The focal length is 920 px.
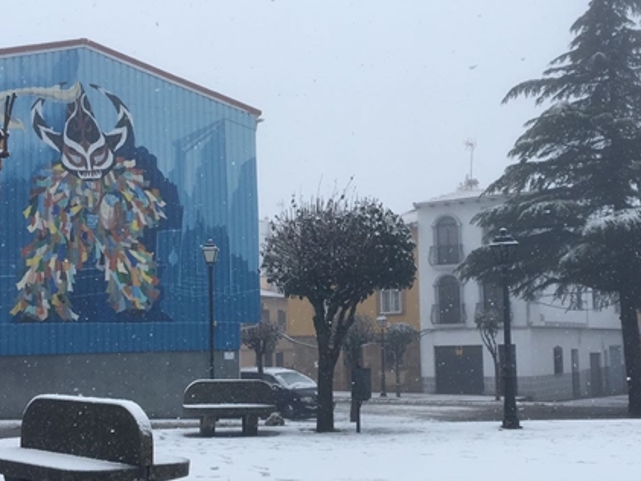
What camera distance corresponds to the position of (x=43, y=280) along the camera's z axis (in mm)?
26032

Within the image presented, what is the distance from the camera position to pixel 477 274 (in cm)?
2577

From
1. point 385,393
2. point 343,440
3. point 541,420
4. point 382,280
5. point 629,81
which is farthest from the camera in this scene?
point 385,393

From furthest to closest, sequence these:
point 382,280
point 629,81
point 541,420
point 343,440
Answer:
point 629,81 > point 541,420 > point 382,280 > point 343,440

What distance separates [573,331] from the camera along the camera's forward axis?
4544cm

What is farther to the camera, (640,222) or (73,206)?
(73,206)

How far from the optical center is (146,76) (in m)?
28.7

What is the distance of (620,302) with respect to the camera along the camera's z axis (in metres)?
24.9

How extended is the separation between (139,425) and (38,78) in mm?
22167

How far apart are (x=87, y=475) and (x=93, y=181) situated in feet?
70.7

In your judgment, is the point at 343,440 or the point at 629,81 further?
the point at 629,81

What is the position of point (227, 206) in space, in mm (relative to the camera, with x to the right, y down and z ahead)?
(-2951, -1075, 29402)

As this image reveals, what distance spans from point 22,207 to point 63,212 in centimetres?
111

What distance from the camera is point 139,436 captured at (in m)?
6.47

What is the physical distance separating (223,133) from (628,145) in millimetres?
12611

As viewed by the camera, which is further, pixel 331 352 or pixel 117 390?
pixel 117 390

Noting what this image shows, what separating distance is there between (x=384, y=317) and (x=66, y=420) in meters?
35.1

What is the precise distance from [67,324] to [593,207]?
1511 cm

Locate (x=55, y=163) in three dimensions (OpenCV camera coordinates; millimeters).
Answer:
(-7522, -2165, 26448)

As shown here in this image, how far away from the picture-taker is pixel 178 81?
29198mm

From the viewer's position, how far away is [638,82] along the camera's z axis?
82.3 ft

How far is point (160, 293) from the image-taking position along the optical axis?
27.6 meters

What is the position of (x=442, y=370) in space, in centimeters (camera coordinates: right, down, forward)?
(593, 633, 4411)
